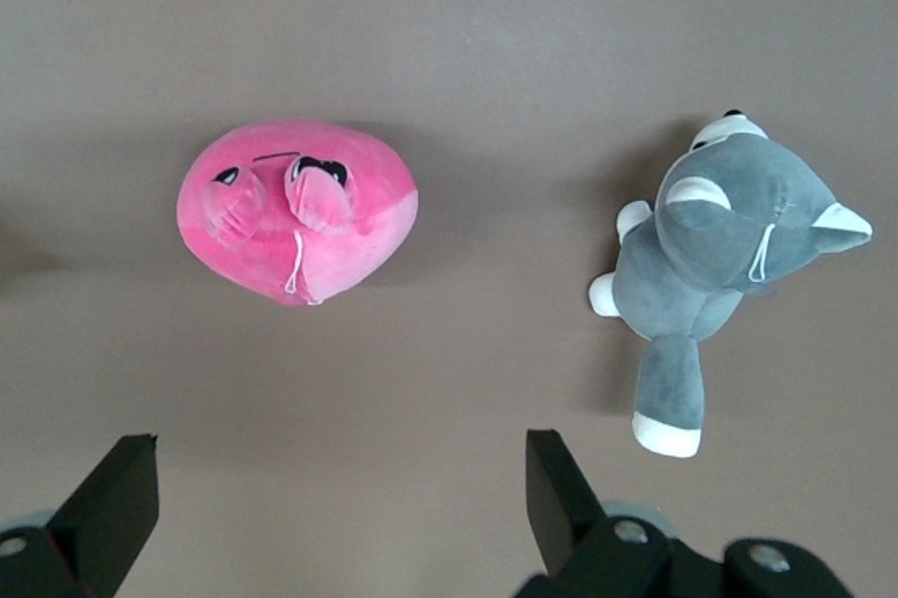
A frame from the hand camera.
(1) Along the approach direction, how far must the gripper still advance to reach the grey husky plush at (710, 263), in inches?
Solution: About 11.3 inches.
(2) Along the approach direction, how far must the gripper still advance to reach the pink toy at (300, 208), in inches?
Solution: About 9.6 inches.
(3) what sideways move puts the gripper in line with the pink toy at (300, 208), in inches?
Solution: Left 1.6 inches.
(4) Left or right: where is the grey husky plush at (710, 263) relative to the jaws?
Solution: Right.
